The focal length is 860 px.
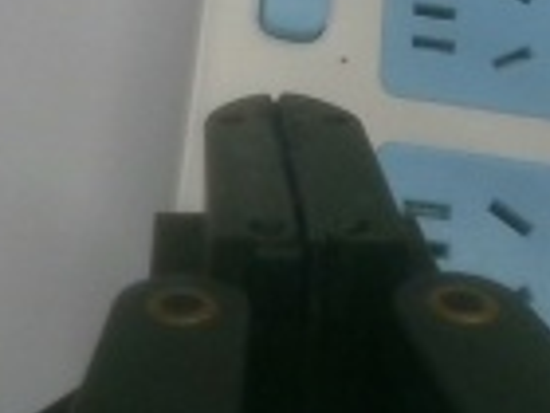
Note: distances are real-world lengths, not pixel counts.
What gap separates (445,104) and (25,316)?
0.085 m

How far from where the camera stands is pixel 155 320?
0.072 m

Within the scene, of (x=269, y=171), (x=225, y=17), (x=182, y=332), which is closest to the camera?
(x=182, y=332)

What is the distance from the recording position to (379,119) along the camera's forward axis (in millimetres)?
146

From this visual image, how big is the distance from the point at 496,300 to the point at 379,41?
0.080 m

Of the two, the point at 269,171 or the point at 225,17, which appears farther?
the point at 225,17

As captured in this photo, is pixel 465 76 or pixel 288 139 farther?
pixel 465 76

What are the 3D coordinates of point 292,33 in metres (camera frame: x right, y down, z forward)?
(0.003, -0.030, 0.145)

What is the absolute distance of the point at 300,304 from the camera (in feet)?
0.268

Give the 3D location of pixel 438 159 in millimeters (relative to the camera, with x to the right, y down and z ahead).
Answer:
(27, -8, 146)

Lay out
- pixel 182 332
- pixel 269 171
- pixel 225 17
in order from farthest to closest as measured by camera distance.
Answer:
1. pixel 225 17
2. pixel 269 171
3. pixel 182 332

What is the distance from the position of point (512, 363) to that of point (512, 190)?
8.3 cm

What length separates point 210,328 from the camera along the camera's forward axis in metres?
0.072

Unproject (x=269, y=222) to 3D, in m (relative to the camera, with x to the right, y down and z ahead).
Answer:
(-0.001, 0.001, 0.084)

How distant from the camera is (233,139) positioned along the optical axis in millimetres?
101

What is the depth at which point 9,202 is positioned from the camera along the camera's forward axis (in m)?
0.162

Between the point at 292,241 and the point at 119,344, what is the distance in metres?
0.021

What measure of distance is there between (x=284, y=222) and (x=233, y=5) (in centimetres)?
7.2

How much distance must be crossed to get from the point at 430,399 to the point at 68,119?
0.381 ft

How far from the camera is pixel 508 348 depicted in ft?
0.233

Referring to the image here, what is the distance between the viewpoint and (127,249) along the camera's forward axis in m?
0.164

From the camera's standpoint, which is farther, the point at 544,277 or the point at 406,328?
the point at 544,277

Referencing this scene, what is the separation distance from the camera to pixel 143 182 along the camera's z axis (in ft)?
0.549
